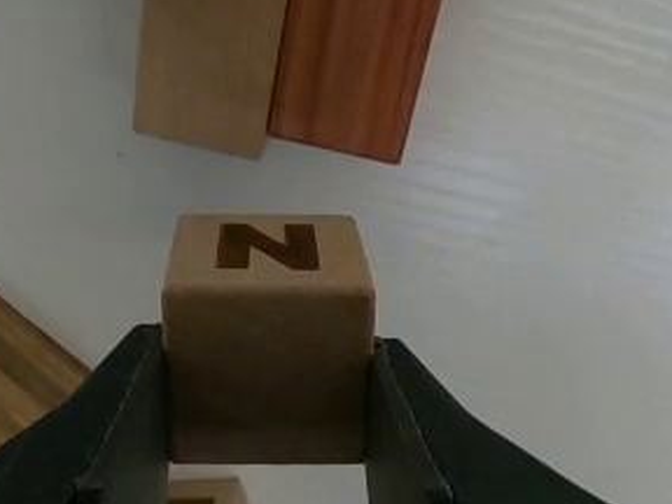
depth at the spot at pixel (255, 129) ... 0.20 m
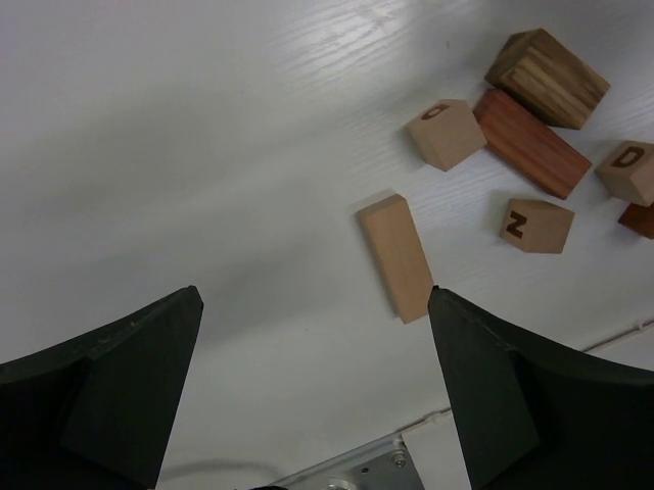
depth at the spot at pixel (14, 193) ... 0.23 m
